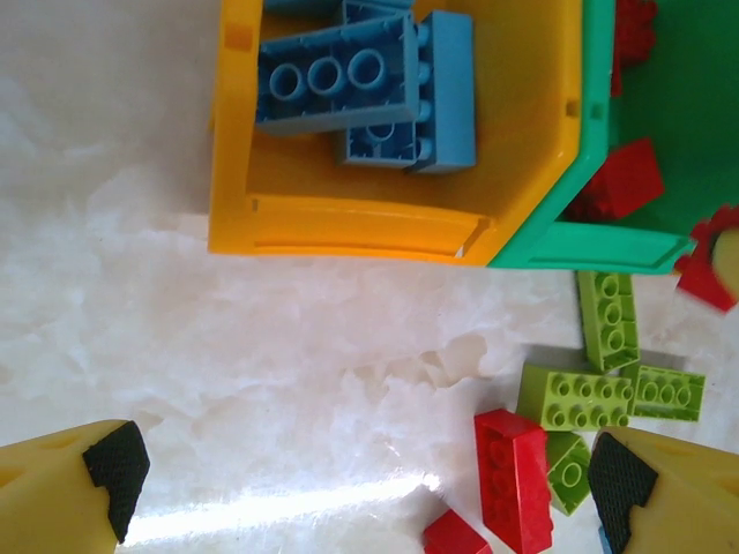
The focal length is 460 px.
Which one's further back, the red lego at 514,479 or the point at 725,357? the point at 725,357
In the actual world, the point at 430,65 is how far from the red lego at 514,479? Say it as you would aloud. nineteen centimetres
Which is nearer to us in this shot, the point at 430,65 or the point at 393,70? the point at 393,70
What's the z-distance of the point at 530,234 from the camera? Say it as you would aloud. nineteen centimetres
